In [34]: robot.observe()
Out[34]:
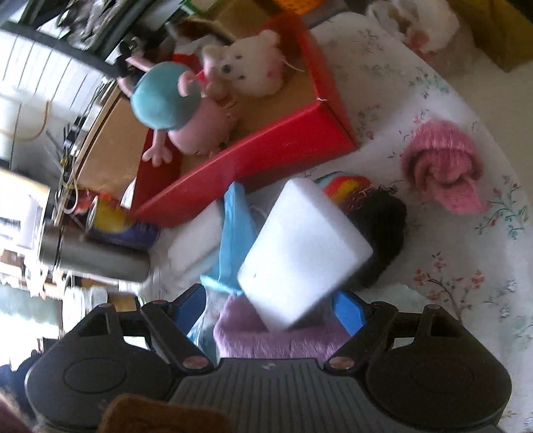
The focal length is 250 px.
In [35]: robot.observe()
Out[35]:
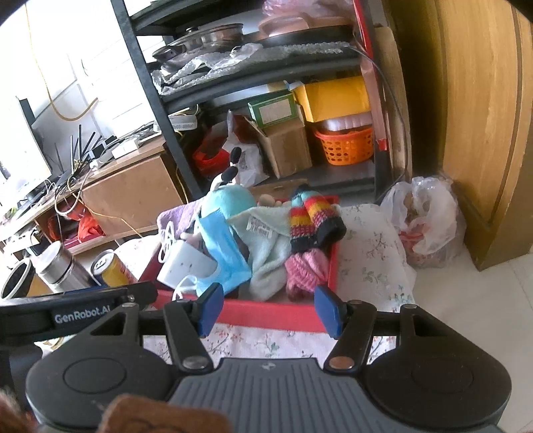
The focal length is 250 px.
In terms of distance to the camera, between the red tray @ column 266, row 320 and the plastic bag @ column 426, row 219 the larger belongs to the plastic bag.
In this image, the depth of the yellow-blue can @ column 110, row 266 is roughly 31.5 cm.
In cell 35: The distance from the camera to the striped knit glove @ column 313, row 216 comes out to 28.3 cm.
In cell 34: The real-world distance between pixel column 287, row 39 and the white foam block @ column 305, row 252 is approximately 26.5 cm.
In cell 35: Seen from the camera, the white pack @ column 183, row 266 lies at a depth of 29.7 cm.
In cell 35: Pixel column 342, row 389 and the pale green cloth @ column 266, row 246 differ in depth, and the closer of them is pixel column 342, row 389.
